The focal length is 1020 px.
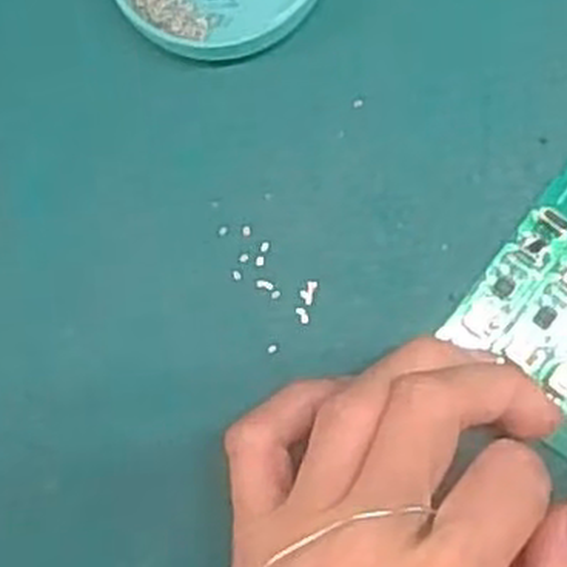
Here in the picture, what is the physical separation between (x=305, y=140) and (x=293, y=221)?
23 mm

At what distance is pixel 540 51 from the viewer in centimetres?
29.8

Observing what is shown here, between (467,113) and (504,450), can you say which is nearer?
(504,450)

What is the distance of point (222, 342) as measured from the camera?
0.961 ft

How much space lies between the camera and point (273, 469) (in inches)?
10.44

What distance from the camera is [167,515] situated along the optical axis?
0.29 meters

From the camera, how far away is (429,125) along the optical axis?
11.75 inches

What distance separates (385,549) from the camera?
0.23 m

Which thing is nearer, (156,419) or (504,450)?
(504,450)

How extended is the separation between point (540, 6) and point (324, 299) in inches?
3.91

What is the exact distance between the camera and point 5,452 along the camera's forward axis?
0.29 m

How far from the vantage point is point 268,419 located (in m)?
0.27

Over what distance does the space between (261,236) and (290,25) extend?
6.0cm

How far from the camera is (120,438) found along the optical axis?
0.957 ft

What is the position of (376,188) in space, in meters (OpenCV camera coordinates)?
(0.026, -0.026, 0.297)

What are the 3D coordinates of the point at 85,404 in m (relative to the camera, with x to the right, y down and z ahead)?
(-0.058, 0.035, 0.294)

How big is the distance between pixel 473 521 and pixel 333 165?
0.368 feet

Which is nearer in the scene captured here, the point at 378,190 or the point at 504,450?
the point at 504,450

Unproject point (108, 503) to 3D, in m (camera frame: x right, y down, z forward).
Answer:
(-0.051, 0.064, 0.289)

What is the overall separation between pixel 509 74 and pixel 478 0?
0.02 metres
